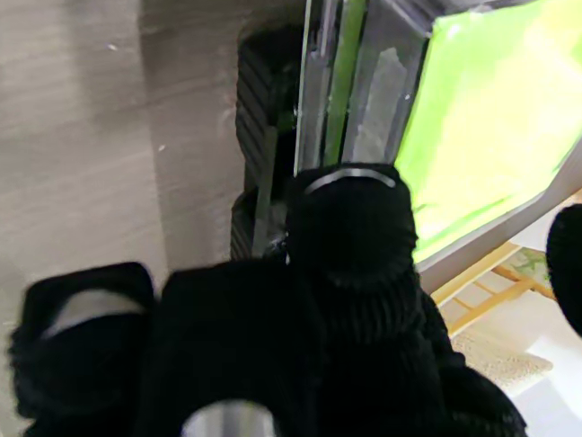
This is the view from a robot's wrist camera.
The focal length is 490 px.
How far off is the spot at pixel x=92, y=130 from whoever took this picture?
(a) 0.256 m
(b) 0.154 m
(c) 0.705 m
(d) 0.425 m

b

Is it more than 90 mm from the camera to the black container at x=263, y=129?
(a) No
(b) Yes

b

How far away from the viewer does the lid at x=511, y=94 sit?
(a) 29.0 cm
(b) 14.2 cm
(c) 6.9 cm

b

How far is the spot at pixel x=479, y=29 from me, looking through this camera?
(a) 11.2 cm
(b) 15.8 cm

a

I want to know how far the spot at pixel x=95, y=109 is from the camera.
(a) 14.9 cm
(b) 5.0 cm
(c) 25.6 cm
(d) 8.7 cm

a

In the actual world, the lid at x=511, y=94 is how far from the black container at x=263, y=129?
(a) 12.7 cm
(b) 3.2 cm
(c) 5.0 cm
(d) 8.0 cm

d

